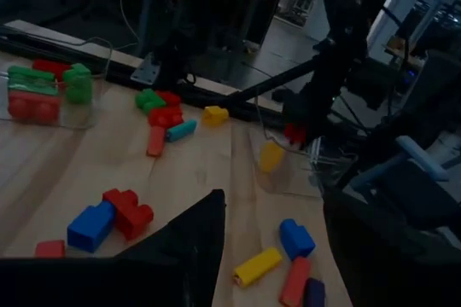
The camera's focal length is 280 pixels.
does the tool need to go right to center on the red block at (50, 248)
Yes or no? No
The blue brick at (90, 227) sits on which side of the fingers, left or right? I'm going with left.
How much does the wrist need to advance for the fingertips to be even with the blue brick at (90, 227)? Roughly 16.5 cm.
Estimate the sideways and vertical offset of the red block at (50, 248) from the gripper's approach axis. You'd move 22.7 cm left and 13.8 cm down.
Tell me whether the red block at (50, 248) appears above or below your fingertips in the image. The red block at (50, 248) appears below the fingertips in the image.
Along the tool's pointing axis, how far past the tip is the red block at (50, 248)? 14.4 cm.
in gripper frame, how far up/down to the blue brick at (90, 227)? Shift 12.6 cm down.
